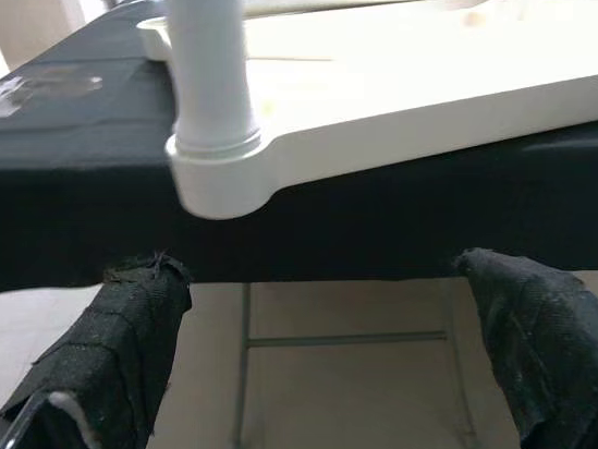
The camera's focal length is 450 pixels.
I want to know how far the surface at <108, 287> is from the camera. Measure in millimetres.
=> 83 mm.
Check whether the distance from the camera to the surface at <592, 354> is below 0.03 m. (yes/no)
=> No.
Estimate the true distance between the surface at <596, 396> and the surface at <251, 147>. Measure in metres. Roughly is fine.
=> 0.17 m.
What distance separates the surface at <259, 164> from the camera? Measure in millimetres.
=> 214 mm.
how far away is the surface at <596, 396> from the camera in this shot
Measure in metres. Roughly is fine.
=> 0.06 m.
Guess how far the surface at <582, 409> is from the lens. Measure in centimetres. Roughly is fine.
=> 6 cm.
